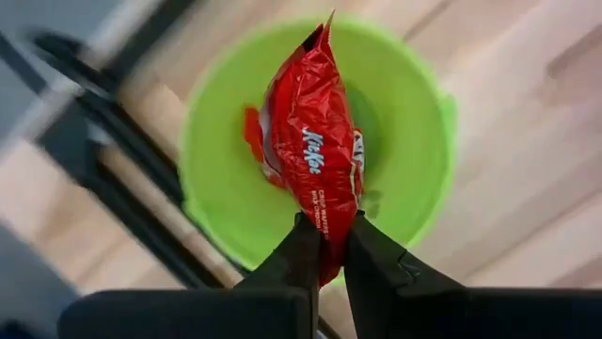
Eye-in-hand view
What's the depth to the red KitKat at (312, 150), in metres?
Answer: 0.084 m
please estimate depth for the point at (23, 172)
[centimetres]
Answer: 30.6 cm
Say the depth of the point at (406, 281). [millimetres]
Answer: 61 mm
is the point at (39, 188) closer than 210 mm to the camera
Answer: no
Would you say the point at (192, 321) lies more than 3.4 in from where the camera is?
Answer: no
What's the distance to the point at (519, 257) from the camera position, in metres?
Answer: 0.286 m
